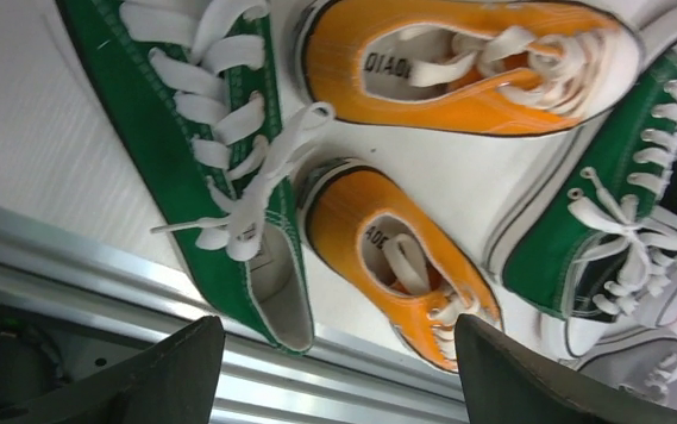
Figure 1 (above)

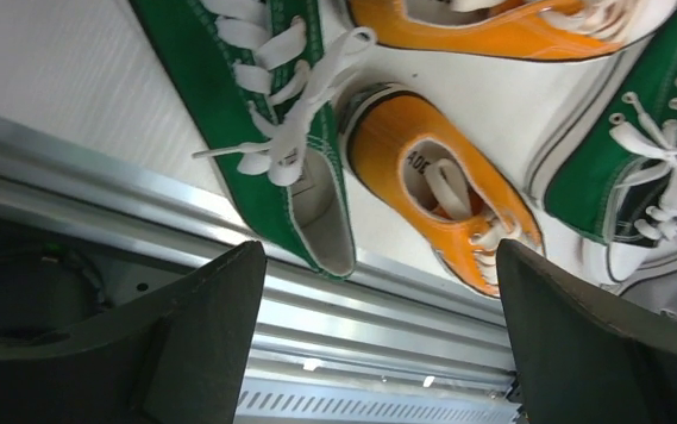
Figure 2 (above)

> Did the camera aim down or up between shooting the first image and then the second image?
Down
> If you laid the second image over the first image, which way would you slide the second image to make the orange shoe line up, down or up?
Down
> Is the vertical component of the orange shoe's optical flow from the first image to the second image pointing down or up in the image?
Up
